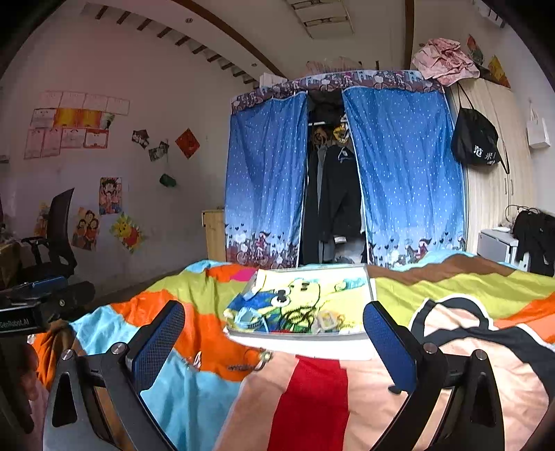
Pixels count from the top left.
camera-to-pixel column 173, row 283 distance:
2.3 feet
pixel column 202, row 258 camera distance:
9.0 feet
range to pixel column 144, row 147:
6.0 feet
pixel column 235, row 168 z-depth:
4.8 feet
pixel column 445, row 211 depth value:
2.9 feet
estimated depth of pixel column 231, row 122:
4.7 feet
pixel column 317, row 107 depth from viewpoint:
3.9 feet
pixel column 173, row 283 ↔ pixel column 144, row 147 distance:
6.4 feet
